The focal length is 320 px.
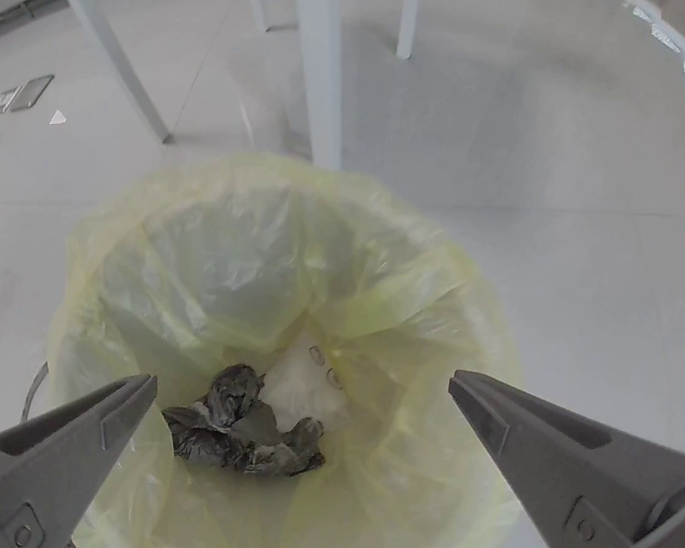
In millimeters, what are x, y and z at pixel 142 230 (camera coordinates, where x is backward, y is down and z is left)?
(-157, -22, 111)

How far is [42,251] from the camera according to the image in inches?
16.25

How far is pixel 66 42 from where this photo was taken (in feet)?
2.16

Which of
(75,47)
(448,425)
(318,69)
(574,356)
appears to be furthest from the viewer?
(75,47)

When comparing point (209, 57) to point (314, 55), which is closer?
point (314, 55)

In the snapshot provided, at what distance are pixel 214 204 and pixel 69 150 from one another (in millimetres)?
629

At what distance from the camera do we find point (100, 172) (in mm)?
466

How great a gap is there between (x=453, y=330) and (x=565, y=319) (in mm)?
346

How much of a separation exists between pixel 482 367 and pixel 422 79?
1.872 ft

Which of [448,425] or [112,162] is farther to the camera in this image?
[112,162]

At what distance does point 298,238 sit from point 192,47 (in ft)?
2.40

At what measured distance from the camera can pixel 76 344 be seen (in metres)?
0.14

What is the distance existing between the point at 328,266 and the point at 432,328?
6.7 centimetres

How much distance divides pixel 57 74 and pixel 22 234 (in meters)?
0.58

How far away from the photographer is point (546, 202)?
0.45 metres

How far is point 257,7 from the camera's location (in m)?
0.54

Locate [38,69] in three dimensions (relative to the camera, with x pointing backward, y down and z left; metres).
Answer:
(-0.611, -0.625, 0.975)

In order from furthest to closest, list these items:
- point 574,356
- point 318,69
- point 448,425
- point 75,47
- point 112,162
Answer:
point 75,47 > point 112,162 > point 574,356 > point 318,69 > point 448,425

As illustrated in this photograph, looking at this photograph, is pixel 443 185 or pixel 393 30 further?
pixel 393 30

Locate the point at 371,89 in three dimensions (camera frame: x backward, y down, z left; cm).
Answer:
(-52.2, -33.0, -5.9)

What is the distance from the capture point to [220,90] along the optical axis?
1.737ft

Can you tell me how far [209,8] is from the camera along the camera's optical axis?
2.161 feet

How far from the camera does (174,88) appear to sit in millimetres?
538
